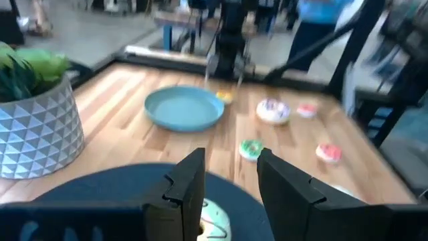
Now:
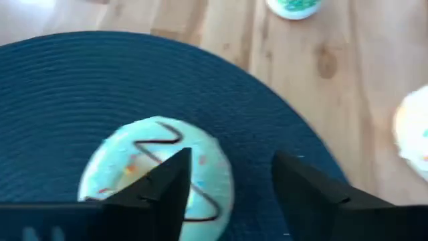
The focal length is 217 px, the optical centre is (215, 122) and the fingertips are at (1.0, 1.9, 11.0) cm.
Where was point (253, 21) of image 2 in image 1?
[234, 160]
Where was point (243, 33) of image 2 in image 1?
[230, 165]
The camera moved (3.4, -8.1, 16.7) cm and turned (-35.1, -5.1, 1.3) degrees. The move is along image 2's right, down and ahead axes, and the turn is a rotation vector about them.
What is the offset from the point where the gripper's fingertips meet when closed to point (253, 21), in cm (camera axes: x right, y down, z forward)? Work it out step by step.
Match in image 1: (234, 160)
Lens distortion: small
Without the rotation = (234, 160) rotated by (35.1, 5.1, -1.3) degrees = (256, 19)
Shift in x = 256 - 253 = 3 px, too small to triangulate
Estimated depth ≈ 19.9 cm
Right of the camera = (x - centre x) * depth / focal length = (253 - 215) * 19.9 / 217 = 3.5 cm
Down from the camera = (y - centre y) * depth / focal length = (21 - 122) * 19.9 / 217 = -9.3 cm
From the fingertips = (right, down, depth) - fingertips = (3.5, -9.3, 19.9) - (1.0, 1.9, 11.0) = (2.5, -11.2, 8.9) cm
Is that point where the fingertips would close? no
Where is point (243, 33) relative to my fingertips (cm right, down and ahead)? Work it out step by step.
Match in image 1: (230, 165)
Lens distortion: small
Without the rotation = (230, 165) rotated by (35.1, 5.1, -1.3) degrees = (251, 25)
Shift in x = 251 - 243 = 8 px, too small to triangulate
Estimated depth ≈ 19.3 cm
Right of the camera = (x - centre x) * depth / focal length = (243 - 215) * 19.3 / 217 = 2.5 cm
Down from the camera = (y - centre y) * depth / focal length = (33 - 122) * 19.3 / 217 = -7.9 cm
From the fingertips = (right, down, depth) - fingertips = (2.5, -7.9, 19.3) - (1.0, 1.9, 11.0) = (1.5, -9.8, 8.3) cm
Is that point where the fingertips would close? no
